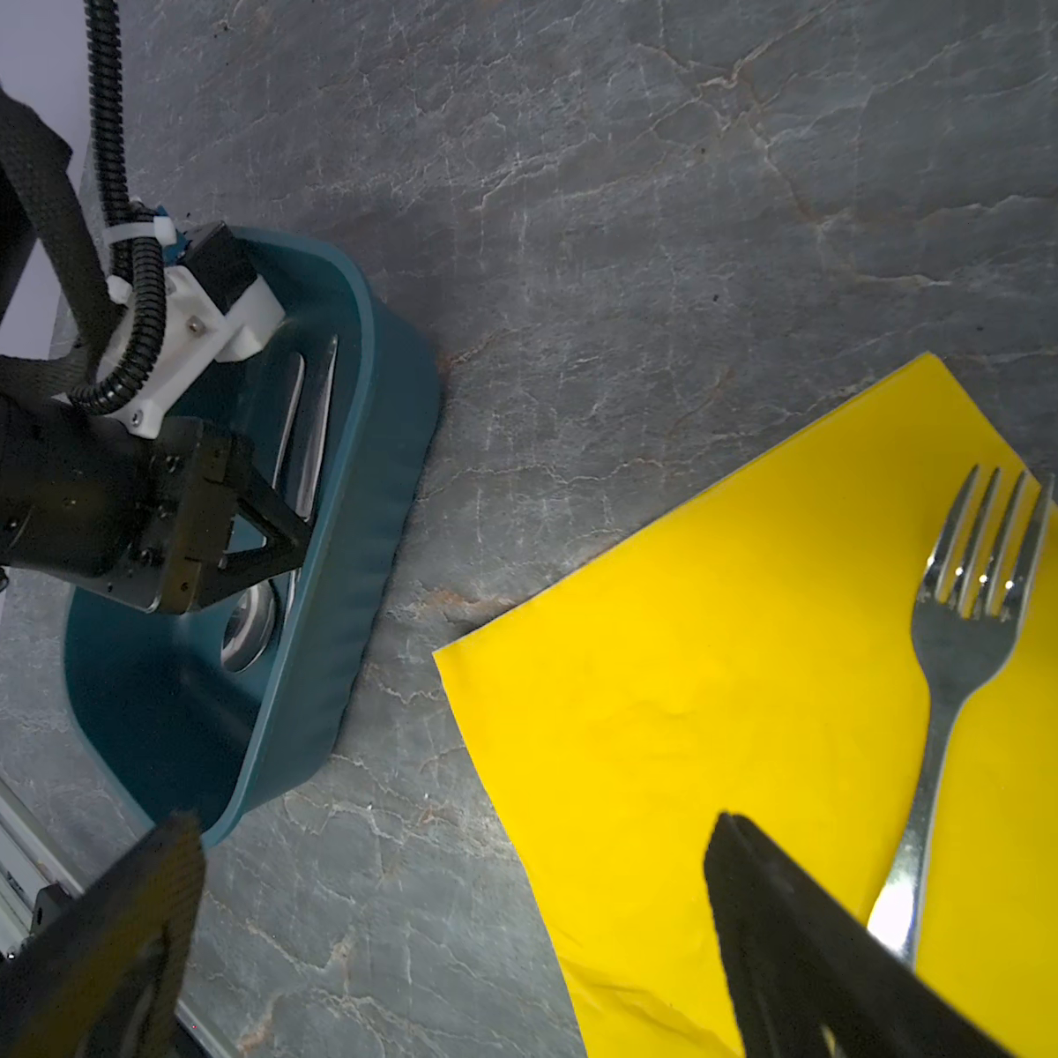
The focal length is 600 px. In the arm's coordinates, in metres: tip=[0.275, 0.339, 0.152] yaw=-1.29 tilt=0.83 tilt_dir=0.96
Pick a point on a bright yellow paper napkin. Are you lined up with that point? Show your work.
Bright yellow paper napkin: pixel (704, 681)
Where the gripper would land if lowered straight down: (668, 712)
Gap right in the picture ≈ 0.013 m
Gap up in the picture ≈ 0.011 m
Picture right, in the arm's axes = (cos(yaw), sin(yaw)) = (cos(-1.29), sin(-1.29)) = (0.277, -0.961)
Picture up, in the arm's axes = (-sin(yaw), cos(yaw)) = (0.961, 0.277)
Move = gap right × picture right + gap up × picture up = 0.013 × (0.277, -0.961) + 0.011 × (0.961, 0.277) = (0.014, -0.009) m
Target = tip + move = (0.275, 0.339) + (0.014, -0.009) = (0.289, 0.330) m
Length of the move = √(0.014² + (-0.009)²) = 0.017 m
Lined up (within 0.02 m)? 0.017 < 0.02, so yes
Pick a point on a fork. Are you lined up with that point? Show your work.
Fork: pixel (969, 622)
Where the gripper would land if lowered straight down: (668, 712)
Gap right in the picture ≈ 0.083 m
Gap up in the picture ≈ 0.030 m
Picture right, in the arm's axes = (cos(yaw), sin(yaw)) = (cos(-1.29), sin(-1.29)) = (0.277, -0.961)
Picture up, in the arm's axes = (-sin(yaw), cos(yaw)) = (0.961, 0.277)
Move = gap right × picture right + gap up × picture up = 0.083 × (0.277, -0.961) + 0.030 × (0.961, 0.277) = (0.052, -0.071) m
Target = tip + move = (0.275, 0.339) + (0.052, -0.071) = (0.327, 0.268) m
Length of the move = √(0.052² + (-0.071)²) = 0.088 m
Lined up (within 0.02 m)? 0.088 ≥ 0.02, so no
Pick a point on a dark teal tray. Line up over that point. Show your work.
Dark teal tray: pixel (205, 740)
Where the gripper would land if lowered straight down: (668, 712)
Gap right in the picture ≈ -0.237 m
Gap up in the picture ≈ -0.033 m
Picture right, in the arm's axes = (cos(yaw), sin(yaw)) = (cos(-1.29), sin(-1.29)) = (0.277, -0.961)
Picture up, in the arm's axes = (-sin(yaw), cos(yaw)) = (0.961, 0.277)
Move = gap right × picture right + gap up × picture up = -0.237 × (0.277, -0.961) + (-0.033) × (0.961, 0.277) = (-0.097, 0.219) m
Target = tip + move = (0.275, 0.339) + (-0.097, 0.219) = (0.178, 0.558) m
Length of the move = √((-0.097)² + 0.219²) = 0.240 m
Lined up before moving (within 0.02 m)? 0.240 ≥ 0.02, so no
